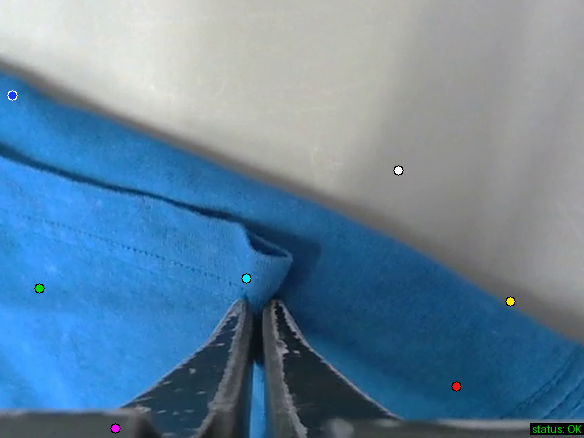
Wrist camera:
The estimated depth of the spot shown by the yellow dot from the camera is 5.3 inches.
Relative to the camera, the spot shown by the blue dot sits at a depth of 6.1 inches.
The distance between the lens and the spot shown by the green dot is 6.7 inches.
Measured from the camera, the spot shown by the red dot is 5.5 inches away.
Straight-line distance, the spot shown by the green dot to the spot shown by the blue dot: 2.4 inches.
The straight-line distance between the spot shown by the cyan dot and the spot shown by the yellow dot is 2.7 inches.
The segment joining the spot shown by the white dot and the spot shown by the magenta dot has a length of 4.3 inches.
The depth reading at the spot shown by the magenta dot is 1.3 inches.
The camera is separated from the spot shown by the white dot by 5.2 inches.
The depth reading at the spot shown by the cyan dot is 5.7 inches.
